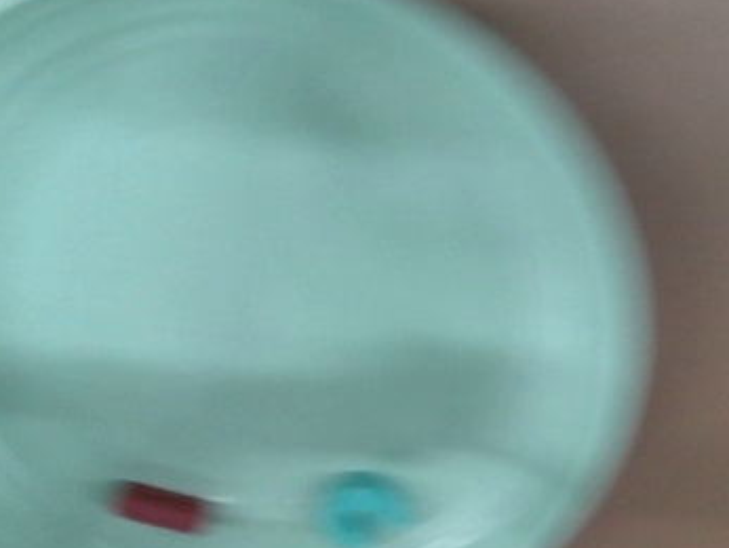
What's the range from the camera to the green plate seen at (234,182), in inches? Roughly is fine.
about 8 inches
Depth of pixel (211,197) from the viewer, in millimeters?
about 212 millimeters
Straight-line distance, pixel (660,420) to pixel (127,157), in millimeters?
about 167 millimeters
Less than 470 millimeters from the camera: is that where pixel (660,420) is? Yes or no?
yes
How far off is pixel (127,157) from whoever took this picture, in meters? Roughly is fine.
about 0.21 meters
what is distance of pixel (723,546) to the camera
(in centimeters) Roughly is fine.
about 26 centimeters
